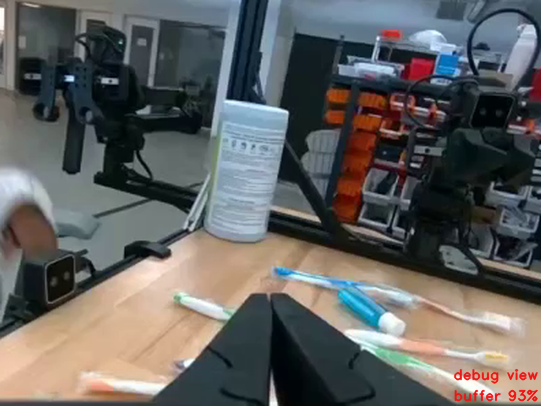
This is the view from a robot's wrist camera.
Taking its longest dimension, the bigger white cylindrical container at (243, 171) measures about 0.188 m.
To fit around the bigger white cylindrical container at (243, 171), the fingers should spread 0.084 m.
